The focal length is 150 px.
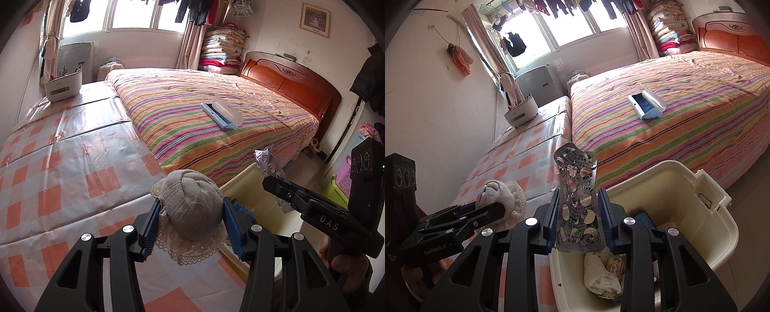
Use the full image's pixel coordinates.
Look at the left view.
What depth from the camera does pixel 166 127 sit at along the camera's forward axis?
37.6 cm

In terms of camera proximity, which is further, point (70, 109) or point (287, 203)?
point (70, 109)

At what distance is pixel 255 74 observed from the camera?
1889mm

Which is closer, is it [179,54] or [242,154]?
[242,154]

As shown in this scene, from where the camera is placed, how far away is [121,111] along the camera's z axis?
0.41 metres

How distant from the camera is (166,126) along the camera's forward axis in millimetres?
378

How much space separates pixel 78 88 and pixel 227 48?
2.43 metres

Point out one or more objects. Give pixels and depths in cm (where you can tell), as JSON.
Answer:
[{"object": "white pen holder", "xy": [63, 84]}, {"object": "blister pack", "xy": [267, 163], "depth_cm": 16.3}, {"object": "bin", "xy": [240, 175], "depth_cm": 27.5}, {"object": "striped bed", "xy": [192, 134], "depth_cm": 35.8}, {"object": "rolled grey sock", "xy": [192, 192], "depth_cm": 10.3}]

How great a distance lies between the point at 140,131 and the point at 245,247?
16.16 inches

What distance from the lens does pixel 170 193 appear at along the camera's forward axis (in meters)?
0.11

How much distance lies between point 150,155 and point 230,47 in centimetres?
267.0

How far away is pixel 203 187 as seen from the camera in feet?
0.36

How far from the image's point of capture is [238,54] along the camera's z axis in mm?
2062

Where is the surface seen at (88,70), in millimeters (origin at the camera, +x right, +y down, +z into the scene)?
(-1347, -1198, 1268)

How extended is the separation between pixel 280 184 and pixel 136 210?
18.9 centimetres

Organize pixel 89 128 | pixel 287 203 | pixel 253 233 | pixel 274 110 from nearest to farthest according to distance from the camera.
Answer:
1. pixel 253 233
2. pixel 287 203
3. pixel 89 128
4. pixel 274 110

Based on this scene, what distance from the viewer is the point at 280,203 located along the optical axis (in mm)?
151

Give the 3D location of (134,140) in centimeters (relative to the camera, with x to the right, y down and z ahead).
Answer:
(-13.1, -4.9, 31.1)
